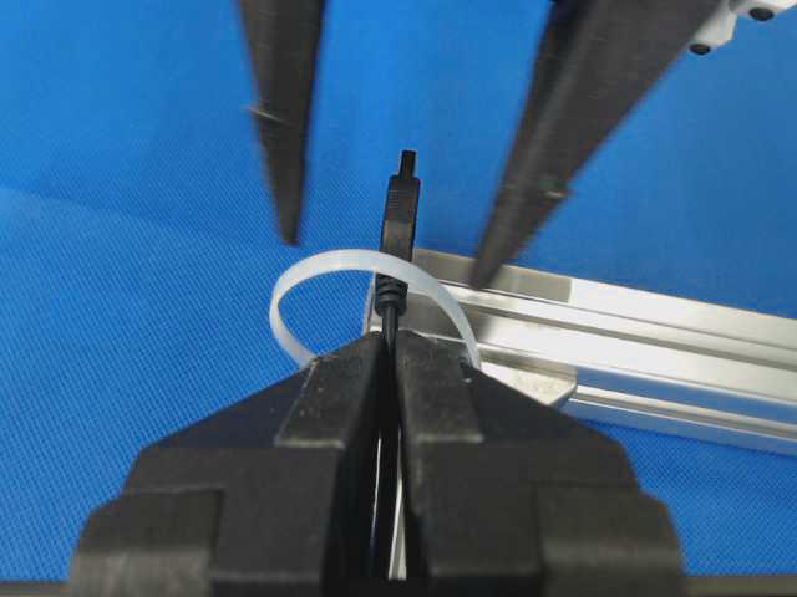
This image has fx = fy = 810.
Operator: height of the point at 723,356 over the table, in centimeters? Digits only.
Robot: 2.9
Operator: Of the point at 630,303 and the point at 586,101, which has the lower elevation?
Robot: point at 630,303
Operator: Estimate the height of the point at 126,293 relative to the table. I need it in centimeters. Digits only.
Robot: 0.0
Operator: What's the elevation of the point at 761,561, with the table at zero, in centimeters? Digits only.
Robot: 0.0
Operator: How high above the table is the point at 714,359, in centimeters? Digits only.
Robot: 3.0
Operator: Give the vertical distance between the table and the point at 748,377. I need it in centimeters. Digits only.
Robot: 3.0
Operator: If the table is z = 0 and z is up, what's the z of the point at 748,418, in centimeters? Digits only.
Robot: 1.6
